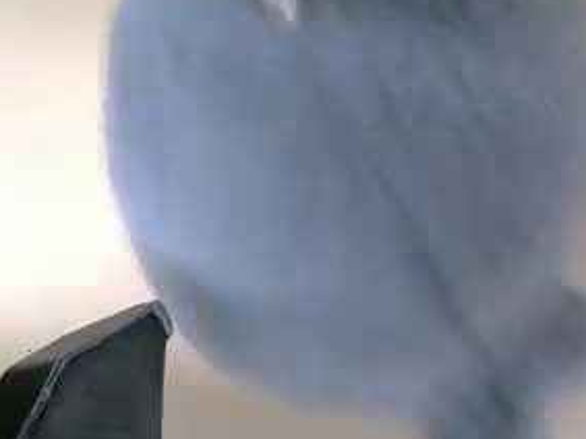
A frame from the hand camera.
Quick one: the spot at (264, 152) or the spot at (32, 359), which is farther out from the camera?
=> The spot at (264, 152)
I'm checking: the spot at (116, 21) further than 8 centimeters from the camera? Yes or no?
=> Yes
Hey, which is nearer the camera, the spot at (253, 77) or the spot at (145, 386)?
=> The spot at (145, 386)
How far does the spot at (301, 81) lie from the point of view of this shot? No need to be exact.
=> 13 centimeters
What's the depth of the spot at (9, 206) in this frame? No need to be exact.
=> 14 centimeters
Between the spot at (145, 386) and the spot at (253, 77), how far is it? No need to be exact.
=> 6 centimeters
